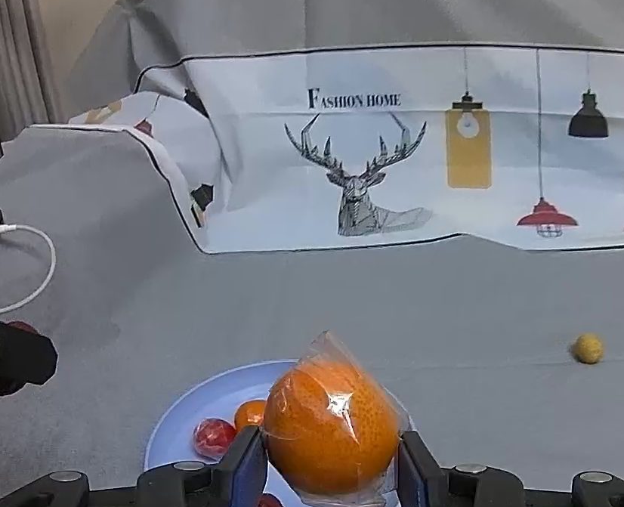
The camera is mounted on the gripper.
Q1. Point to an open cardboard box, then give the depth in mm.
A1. I can't answer that: there isn't an open cardboard box in the photo.

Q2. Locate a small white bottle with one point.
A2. The camera can't see the small white bottle from here.

